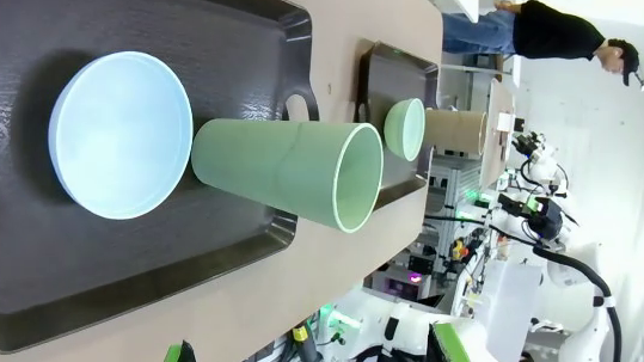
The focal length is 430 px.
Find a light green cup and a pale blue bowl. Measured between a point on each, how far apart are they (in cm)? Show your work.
Light green cup: at (288, 171), depth ≈ 33.1 cm
Pale blue bowl: at (121, 149), depth ≈ 31.4 cm
Difference across the image ≈ 12.8 cm
Depth difference = 33.1 - 31.4 = 1.7 cm
Total distance = √(difference across the image² + depth difference²) = √(12.8² + 1.7²) = 12.9 cm
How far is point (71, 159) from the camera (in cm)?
28.5
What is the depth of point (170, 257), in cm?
42.6
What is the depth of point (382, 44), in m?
0.67
